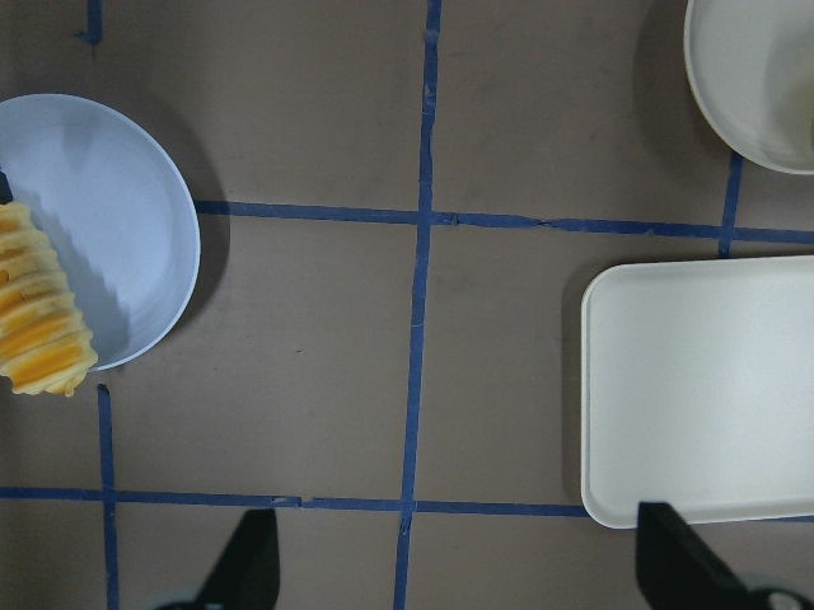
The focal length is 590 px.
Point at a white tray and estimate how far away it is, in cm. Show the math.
Position in the image: (700, 348)
Edges: (697, 262), (697, 521)
Size in the image = 521 − 262 = 259 px
Actual size ≈ 22.3 cm
Depth = focal length × actual size ÷ size in the image = 590 × 22.3 ÷ 259 = 50.8 cm
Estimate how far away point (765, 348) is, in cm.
47.9
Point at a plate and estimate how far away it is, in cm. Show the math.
Position in the image: (103, 189)
Edges: (54, 94), (166, 332)
Size in the image = √((166 − 54)² + (332 − 94)²) = 263 px
Actual size ≈ 18.3 cm
Depth = focal length × actual size ÷ size in the image = 590 × 18.3 ÷ 263 = 41.1 cm
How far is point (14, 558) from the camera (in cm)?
49.2
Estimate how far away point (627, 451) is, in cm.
49.0
